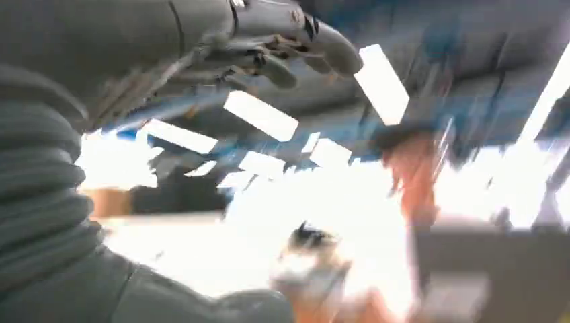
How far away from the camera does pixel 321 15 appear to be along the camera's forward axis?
2.29 m
